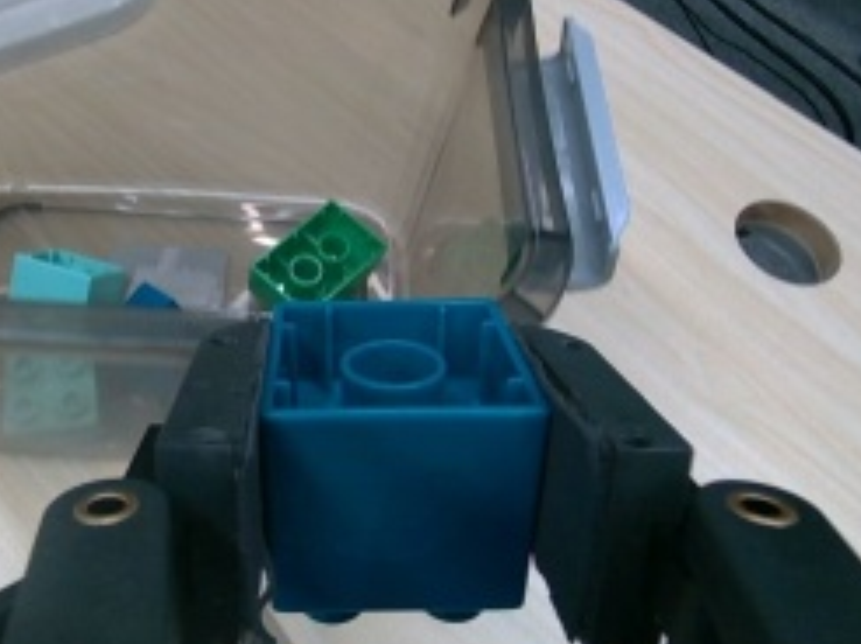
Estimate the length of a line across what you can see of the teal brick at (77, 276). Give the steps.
Physical size: about 4.2 cm
Edges: (12, 276), (124, 276)
Size in the image = 124 - 12 = 112 px
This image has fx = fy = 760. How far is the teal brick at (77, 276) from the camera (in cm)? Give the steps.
Depth = focal length * physical size / size in the image = 760 * 4.2 / 112 = 28.5 cm
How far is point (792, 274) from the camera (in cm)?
36.3
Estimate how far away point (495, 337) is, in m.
0.100
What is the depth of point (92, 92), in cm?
30.8
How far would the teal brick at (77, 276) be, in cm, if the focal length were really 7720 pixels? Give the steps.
Depth = focal length * physical size / size in the image = 7720 * 4.2 / 112 = 289.5 cm
